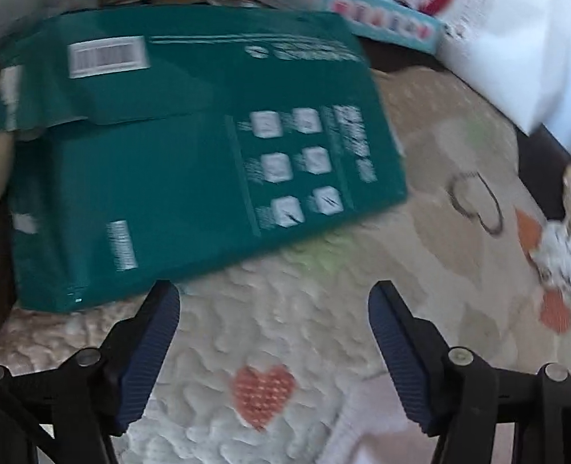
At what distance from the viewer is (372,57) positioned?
38.7 cm

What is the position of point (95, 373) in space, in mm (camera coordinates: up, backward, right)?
(-34, -68, -43)

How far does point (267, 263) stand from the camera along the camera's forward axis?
26.2 cm

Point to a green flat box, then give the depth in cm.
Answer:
(189, 160), 22.2 cm

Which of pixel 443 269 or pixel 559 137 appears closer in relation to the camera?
pixel 443 269

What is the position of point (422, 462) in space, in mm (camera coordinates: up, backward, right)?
(-180, -213, 105)

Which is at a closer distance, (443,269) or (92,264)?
(92,264)

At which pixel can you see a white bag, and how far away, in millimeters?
(485,0), 361 millimeters

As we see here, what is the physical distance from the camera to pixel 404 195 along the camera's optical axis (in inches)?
12.86

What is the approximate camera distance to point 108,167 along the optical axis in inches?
7.69

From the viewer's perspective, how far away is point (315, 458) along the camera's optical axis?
199 millimetres

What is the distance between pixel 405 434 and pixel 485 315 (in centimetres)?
16.7

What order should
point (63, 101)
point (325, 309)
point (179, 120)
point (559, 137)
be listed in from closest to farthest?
point (63, 101), point (179, 120), point (325, 309), point (559, 137)

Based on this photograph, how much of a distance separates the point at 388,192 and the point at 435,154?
0.178 meters

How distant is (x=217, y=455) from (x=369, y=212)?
228 mm

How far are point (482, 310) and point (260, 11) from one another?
37.4 centimetres

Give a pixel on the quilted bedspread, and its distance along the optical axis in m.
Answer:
(280, 314), 0.245 m

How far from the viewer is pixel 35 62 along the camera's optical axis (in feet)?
0.561

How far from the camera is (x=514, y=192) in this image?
0.487m

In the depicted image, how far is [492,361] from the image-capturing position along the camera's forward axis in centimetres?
29.1
